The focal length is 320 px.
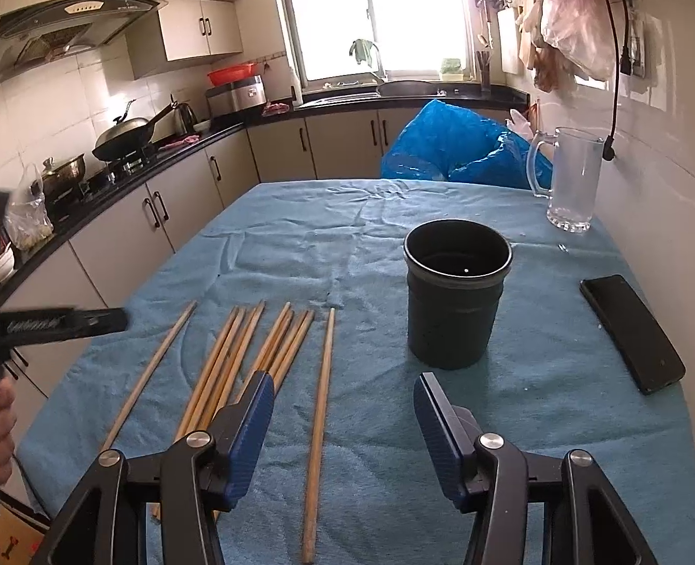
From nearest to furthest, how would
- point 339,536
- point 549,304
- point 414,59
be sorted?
1. point 339,536
2. point 549,304
3. point 414,59

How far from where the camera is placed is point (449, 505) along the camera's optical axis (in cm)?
16.2

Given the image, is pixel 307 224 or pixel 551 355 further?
pixel 307 224

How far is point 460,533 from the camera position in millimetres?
145

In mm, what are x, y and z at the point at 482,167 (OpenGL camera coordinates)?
(275, 237, -579)

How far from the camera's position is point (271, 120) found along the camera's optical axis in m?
1.497

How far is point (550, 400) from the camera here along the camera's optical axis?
208 millimetres

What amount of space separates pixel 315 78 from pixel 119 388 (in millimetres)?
2219

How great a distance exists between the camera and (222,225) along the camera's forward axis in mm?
541

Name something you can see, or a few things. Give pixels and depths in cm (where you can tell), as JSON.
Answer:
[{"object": "phone", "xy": [633, 332]}, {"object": "black cup", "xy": [456, 294], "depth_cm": 20.1}, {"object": "blue bag", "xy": [452, 143], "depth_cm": 75.4}, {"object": "clear glass mug", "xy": [572, 179]}]

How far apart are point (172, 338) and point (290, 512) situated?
23.9cm

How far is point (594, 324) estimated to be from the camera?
0.258m

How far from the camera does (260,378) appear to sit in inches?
4.23

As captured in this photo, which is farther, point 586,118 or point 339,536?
point 586,118

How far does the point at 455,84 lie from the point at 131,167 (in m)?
1.778

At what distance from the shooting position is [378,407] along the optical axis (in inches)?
9.22

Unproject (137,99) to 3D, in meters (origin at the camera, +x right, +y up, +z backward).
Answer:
(-1.198, 1.079, -1.308)

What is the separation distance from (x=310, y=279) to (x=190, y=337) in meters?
0.156
